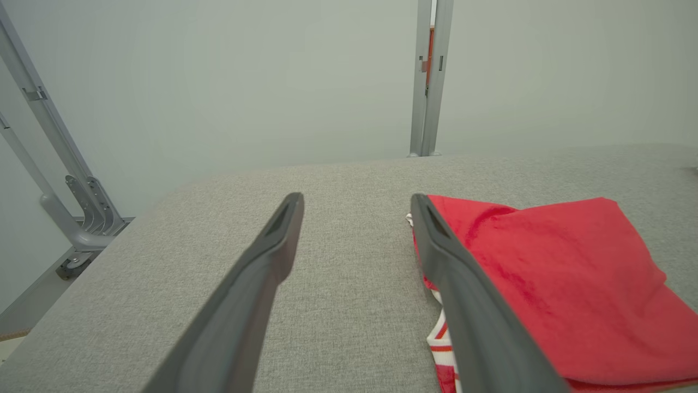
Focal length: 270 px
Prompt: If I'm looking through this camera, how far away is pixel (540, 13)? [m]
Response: 0.608 m.

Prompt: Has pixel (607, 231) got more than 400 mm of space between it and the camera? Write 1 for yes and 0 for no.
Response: 0

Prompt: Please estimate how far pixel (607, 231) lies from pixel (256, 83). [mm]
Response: 712 mm.

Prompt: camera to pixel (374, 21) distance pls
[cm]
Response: 61.1 cm.

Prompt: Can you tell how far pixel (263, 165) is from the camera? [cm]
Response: 79.1 cm.

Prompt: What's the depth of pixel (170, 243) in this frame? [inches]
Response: 12.6 in.

